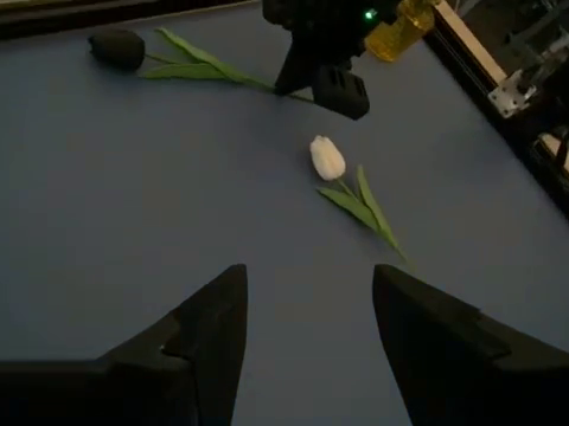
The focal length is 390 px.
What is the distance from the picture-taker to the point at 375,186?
1.479 feet

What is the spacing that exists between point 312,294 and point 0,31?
34.4 cm

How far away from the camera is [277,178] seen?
1.273 feet

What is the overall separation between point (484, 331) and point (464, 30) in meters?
0.83

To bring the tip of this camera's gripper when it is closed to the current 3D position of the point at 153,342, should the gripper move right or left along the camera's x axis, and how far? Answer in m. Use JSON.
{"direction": "left", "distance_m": 0.029}

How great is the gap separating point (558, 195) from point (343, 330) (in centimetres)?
51.4

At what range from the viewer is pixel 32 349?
236 mm

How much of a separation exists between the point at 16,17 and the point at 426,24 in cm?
48.1

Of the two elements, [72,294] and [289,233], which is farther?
[289,233]

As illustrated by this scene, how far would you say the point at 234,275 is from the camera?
95 millimetres

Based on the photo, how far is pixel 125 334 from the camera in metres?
0.26

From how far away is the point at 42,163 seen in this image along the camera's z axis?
0.935ft

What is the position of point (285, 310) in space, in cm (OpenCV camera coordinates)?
(0.0, 8.4, 33.0)

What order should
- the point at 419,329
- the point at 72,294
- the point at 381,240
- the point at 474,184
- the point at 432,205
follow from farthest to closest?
the point at 474,184, the point at 432,205, the point at 381,240, the point at 72,294, the point at 419,329

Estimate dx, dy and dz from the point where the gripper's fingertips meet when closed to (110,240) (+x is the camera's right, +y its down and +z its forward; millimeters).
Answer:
(-139, 1, 176)

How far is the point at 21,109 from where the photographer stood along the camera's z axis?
0.29m

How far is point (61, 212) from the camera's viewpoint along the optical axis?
0.28 meters

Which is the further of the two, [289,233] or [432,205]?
[432,205]

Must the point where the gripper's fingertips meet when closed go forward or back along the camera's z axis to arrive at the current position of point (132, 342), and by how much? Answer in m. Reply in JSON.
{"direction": "back", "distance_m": 0.047}

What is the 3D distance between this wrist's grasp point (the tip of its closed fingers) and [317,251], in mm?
265

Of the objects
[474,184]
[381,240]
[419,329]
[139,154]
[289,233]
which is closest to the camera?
[419,329]

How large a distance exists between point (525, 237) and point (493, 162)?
12.5cm

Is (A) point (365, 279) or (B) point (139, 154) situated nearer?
(B) point (139, 154)

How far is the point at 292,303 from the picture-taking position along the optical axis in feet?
1.10

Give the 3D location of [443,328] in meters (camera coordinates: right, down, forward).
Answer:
(0.029, 0.021, 0.069)

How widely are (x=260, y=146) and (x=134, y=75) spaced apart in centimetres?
13.6

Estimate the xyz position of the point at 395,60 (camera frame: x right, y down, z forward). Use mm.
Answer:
(169, -233, 590)
